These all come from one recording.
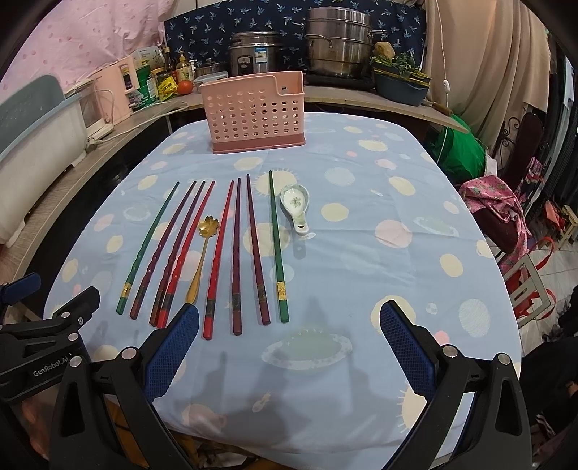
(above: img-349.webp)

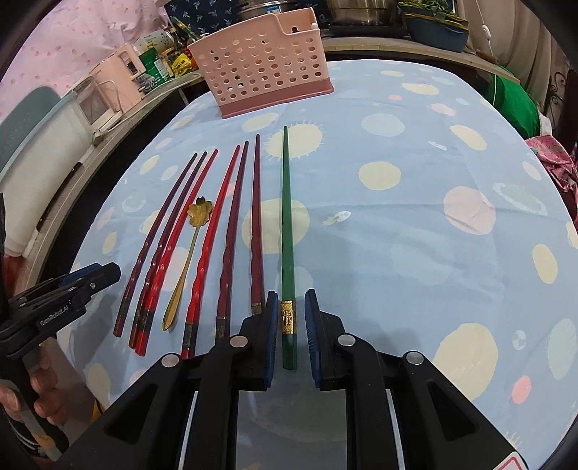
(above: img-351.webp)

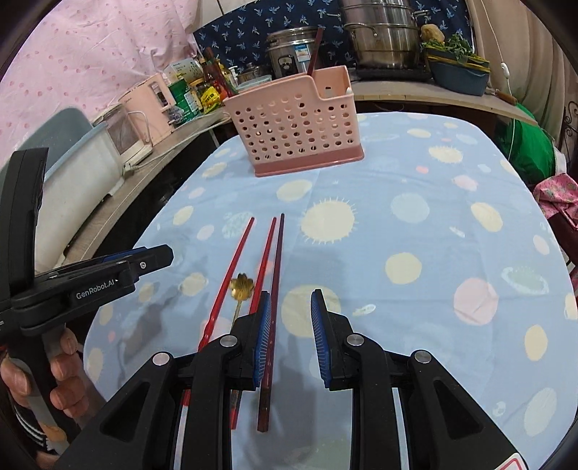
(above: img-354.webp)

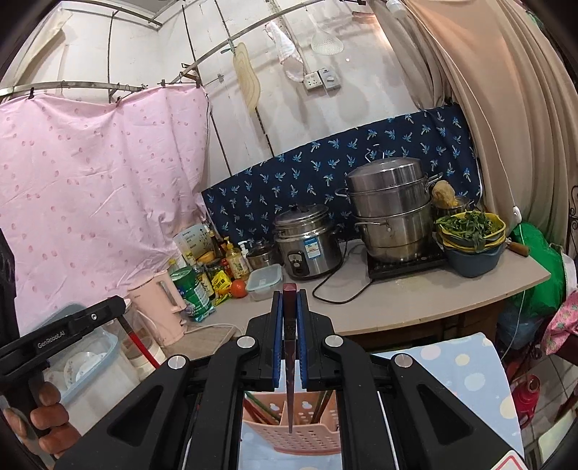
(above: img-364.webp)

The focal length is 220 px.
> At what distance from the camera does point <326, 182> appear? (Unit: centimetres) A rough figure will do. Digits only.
101
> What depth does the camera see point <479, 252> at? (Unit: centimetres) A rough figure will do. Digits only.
45
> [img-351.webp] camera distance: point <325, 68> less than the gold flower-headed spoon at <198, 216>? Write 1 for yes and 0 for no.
0
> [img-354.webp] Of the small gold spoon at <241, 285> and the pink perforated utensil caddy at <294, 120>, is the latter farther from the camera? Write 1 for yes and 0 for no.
1
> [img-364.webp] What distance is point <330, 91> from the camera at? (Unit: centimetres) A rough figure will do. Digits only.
94
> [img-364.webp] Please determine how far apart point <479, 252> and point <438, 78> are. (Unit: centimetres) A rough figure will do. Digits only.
81
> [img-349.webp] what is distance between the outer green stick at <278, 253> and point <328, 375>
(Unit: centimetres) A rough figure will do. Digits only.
13
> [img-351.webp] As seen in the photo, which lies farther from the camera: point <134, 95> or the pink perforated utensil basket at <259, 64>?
point <134, 95>
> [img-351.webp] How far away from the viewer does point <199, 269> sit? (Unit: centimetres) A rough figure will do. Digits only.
16
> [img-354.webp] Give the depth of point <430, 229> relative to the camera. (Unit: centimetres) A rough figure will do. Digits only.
20
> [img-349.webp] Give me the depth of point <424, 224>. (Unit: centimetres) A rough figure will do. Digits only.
26
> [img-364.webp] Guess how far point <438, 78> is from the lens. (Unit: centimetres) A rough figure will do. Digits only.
64
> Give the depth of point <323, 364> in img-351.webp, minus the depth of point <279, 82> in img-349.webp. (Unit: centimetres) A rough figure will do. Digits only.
-29
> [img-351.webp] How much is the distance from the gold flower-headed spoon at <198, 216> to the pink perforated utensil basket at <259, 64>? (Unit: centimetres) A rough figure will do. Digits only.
24
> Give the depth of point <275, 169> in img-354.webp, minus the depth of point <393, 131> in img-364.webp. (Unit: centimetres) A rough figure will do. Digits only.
-48
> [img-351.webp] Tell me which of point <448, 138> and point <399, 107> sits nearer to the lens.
point <448, 138>
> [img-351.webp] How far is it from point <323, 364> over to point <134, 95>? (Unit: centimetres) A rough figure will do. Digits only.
89
